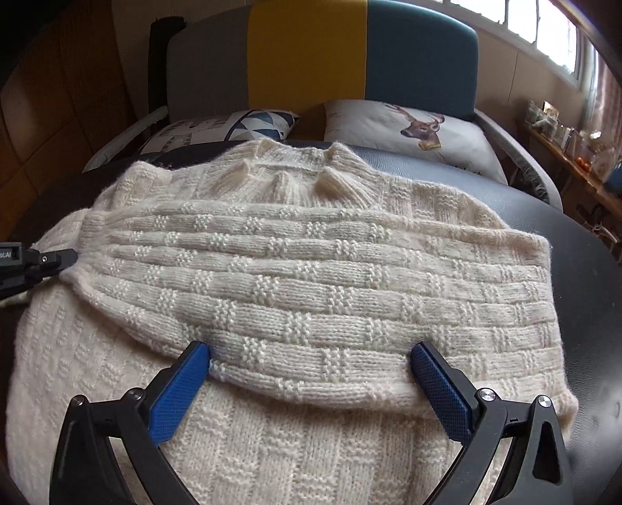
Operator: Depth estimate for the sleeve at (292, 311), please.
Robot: 11.6 cm
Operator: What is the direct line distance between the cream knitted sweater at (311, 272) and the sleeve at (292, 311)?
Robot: 2.5 cm
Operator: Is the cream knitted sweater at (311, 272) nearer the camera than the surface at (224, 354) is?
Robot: no
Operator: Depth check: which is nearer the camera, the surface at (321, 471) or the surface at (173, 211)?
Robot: the surface at (321, 471)
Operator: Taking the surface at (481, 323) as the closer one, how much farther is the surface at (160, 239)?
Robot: 3.5 cm
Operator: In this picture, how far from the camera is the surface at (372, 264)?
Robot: 13.4 cm
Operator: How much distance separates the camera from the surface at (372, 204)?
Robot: 17.6 cm
